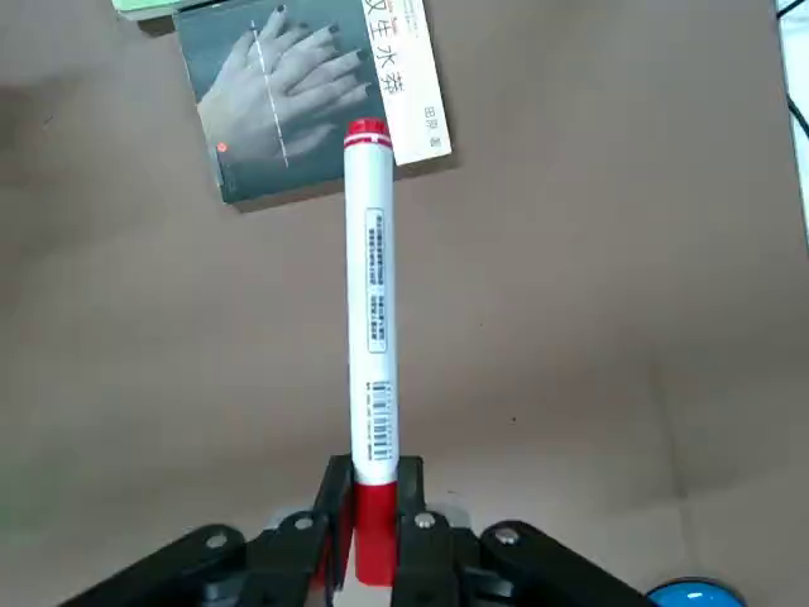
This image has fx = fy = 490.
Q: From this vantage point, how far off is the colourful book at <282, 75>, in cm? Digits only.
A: 42.1
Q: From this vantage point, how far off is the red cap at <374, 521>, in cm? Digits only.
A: 14.6
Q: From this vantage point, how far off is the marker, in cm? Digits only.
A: 15.1
